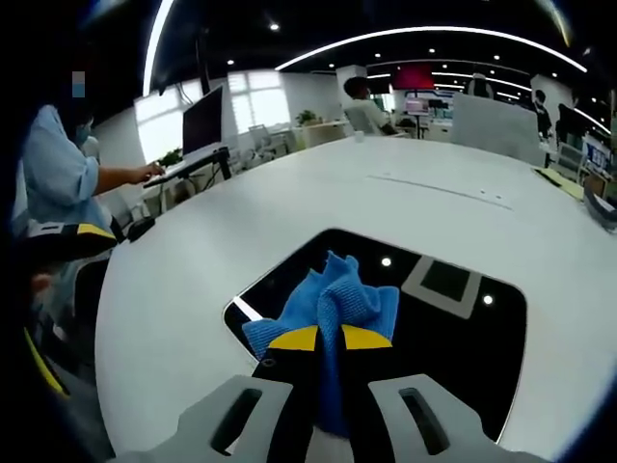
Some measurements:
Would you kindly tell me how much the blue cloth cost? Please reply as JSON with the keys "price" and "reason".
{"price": null, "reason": "The photo does not show what the cloth cost, so I can't tell."}

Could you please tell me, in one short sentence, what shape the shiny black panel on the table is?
It is a rectangle with rounded corners.

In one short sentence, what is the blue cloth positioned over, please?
The blue cloth is over the glossy black panel on the white table.

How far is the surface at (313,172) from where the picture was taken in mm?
498

